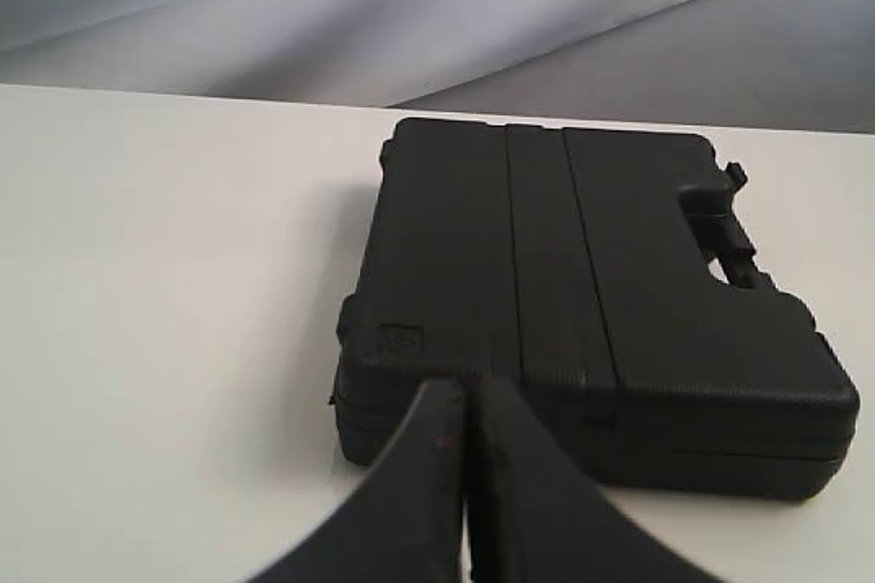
Distance the end effector must still advance to come level with the case (cm)?
=> 26.3
Determine the left-right offset of the case from the fingertips. Use cm.
=> right 3.6
